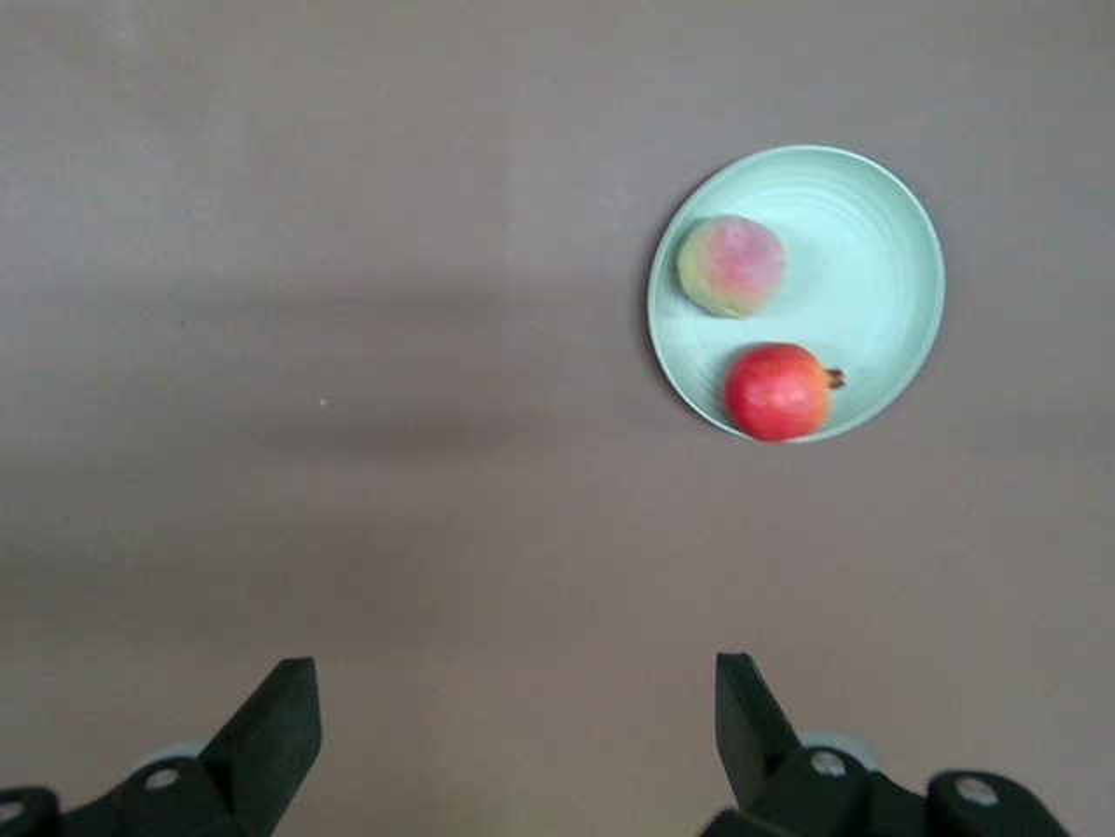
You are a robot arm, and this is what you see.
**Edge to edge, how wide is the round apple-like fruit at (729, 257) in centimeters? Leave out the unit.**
7

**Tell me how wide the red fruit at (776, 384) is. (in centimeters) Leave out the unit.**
8

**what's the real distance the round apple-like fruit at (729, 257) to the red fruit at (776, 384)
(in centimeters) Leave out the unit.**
10

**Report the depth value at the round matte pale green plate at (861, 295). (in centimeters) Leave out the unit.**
53

